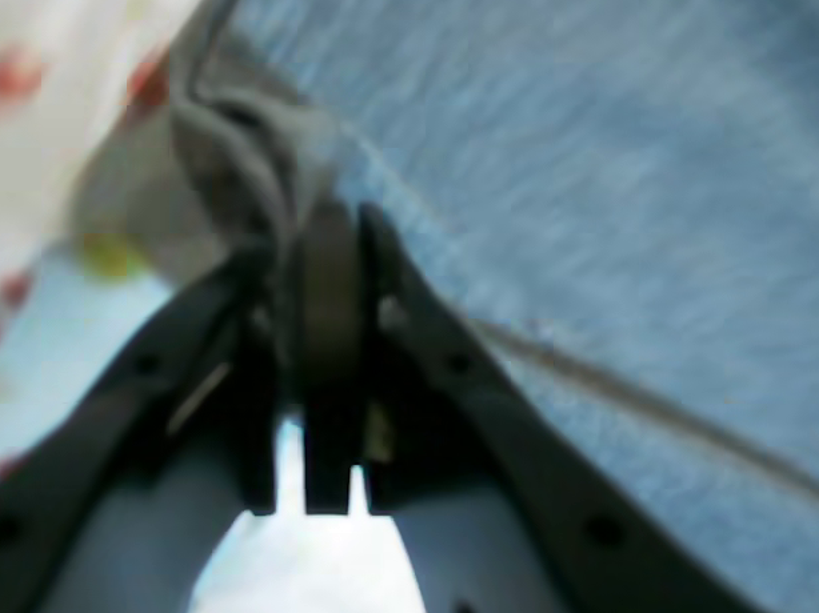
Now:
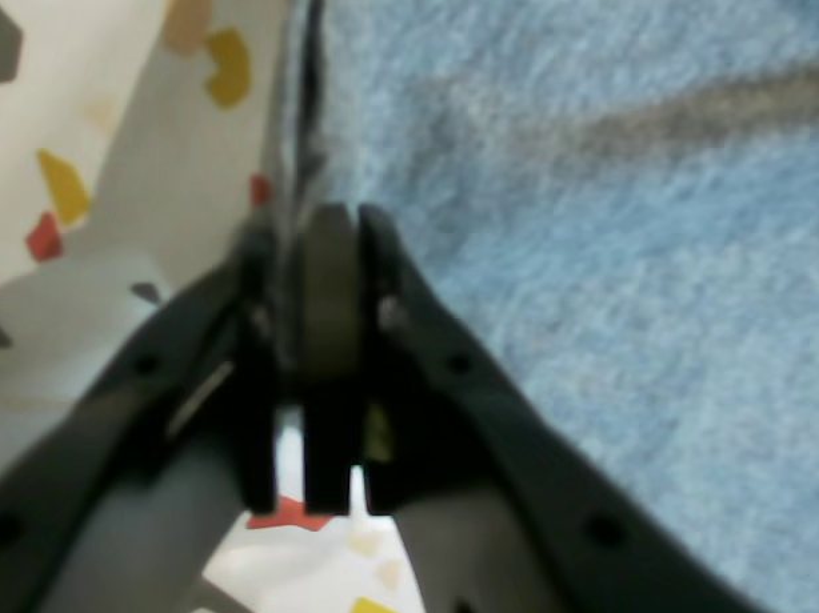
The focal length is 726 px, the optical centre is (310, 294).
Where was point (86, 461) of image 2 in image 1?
on the gripper
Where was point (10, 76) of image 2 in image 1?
out of view
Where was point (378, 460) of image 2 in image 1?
on the gripper
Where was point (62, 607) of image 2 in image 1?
on the gripper
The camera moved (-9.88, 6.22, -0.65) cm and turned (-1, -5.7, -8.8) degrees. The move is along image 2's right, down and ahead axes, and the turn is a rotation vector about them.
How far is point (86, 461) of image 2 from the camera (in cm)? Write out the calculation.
Same point in image 1: it moves with the camera, so can't triangulate
Depth by eye ~ 7.3 cm
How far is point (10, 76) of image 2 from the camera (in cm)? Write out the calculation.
Same point in image 1: out of view, so can't triangulate
Depth by eye ~ 12.3 cm
